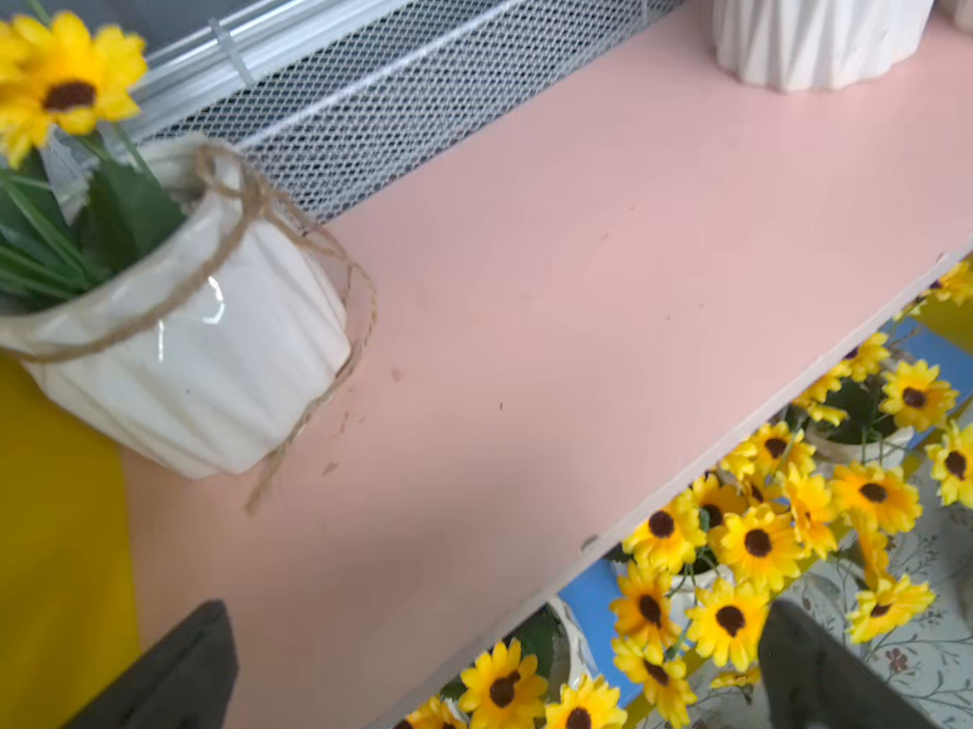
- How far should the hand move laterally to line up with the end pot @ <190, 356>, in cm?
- I'd say 8.9 cm left.
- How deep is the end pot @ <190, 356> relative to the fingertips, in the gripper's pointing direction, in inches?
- 2.9 in forward.
